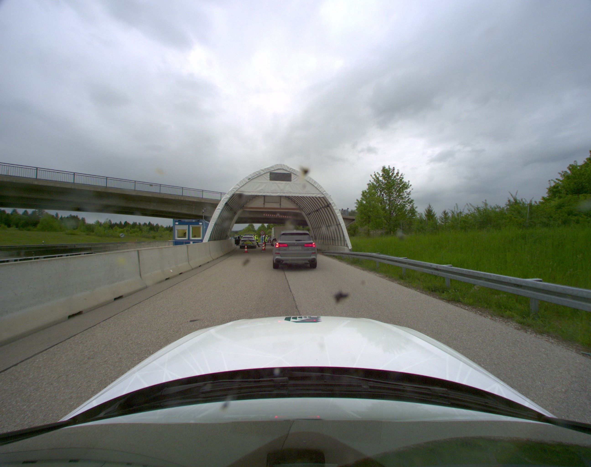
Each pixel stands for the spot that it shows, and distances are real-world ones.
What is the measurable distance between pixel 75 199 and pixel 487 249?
35.3m

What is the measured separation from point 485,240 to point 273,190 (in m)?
12.3

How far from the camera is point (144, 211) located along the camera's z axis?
32031mm

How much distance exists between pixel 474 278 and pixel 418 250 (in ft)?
19.3

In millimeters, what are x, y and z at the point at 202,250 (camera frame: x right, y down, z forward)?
(-5345, 1010, 12168)

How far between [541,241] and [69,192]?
122ft

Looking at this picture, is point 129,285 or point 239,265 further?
point 239,265

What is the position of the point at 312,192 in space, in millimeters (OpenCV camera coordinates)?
(943, -2975, 16671)

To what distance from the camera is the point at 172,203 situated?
29.7 m

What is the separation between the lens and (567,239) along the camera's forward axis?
632 cm

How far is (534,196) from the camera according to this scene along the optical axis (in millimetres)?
14316

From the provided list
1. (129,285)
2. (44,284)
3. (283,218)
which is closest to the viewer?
(44,284)

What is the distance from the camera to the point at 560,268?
18.0 feet

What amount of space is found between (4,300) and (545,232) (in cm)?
1343

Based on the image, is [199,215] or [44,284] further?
[199,215]

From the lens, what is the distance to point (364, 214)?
2658 centimetres

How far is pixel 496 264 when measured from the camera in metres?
6.60

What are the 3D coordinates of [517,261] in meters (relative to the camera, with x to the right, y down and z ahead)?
(6.24, 0.82, 6.34)

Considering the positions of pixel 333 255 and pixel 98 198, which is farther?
pixel 98 198

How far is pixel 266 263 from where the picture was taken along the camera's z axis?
11.7 meters

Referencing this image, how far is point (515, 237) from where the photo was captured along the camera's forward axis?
24.4 feet

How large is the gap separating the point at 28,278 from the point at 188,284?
351 centimetres

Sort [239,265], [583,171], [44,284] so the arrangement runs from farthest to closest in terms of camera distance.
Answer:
[583,171] > [239,265] > [44,284]
